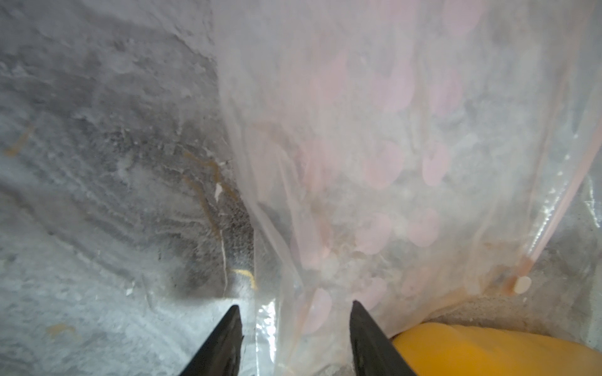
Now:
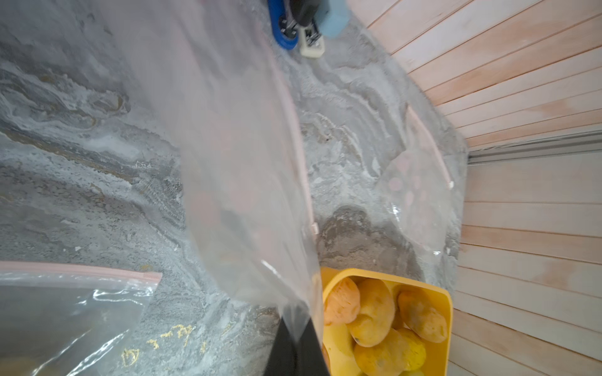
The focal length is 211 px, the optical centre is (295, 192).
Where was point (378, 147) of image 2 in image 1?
out of view
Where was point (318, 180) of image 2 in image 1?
[468, 141]
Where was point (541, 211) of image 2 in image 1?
out of view
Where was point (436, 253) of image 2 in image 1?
out of view
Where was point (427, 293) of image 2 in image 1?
out of view
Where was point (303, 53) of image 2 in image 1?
out of view
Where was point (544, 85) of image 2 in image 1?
out of view
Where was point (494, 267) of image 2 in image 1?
out of view
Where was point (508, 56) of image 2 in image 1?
out of view
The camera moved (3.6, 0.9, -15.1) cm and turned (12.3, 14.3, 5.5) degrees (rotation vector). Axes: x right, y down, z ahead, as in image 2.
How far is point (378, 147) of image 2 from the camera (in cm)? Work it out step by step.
Match in image 1: out of view, so can't triangulate
Estimated depth ~ 38.8 cm
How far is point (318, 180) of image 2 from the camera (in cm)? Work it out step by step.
Match in image 1: (468, 141)
Lens distortion: small
With the camera's turn undone = (468, 141) rotated by (-12.3, -14.3, -5.5) degrees = (387, 180)
Parallax in x = 387 - 318 = 69 px
Pixels from centre = 387 - 295 = 92 px
Depth = (focal length * move right - pixels from centre * move ahead) / parallax = (211 * 3.6 - 92 * (-15.1)) / 69 = (759.6 - (-1389.2)) / 69 = 2148.8 / 69 = 31.1 cm
